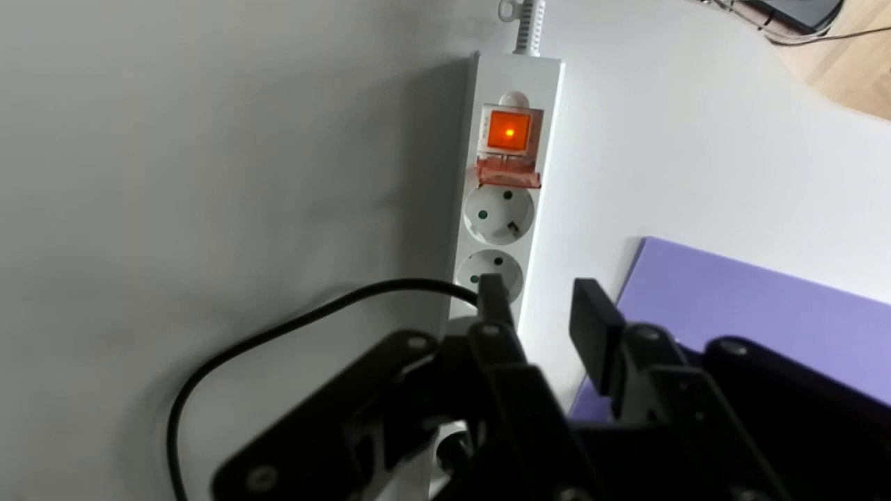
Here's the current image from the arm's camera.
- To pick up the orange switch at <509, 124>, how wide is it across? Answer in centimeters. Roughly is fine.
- roughly 2 cm
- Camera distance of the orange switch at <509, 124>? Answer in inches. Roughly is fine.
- roughly 11 in
